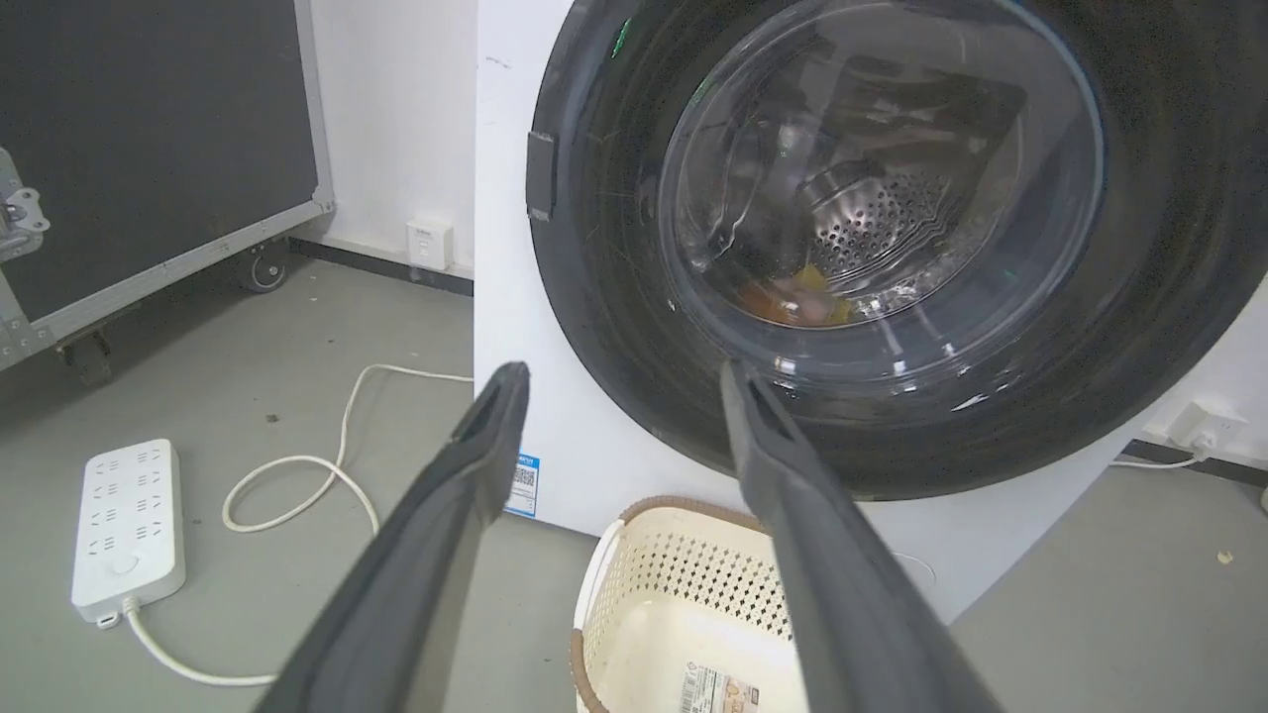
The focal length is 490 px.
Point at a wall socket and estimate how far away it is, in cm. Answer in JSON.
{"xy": [429, 234], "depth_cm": 106.2}
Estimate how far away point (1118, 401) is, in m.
0.34
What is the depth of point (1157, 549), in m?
0.77
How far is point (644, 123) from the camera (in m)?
0.35
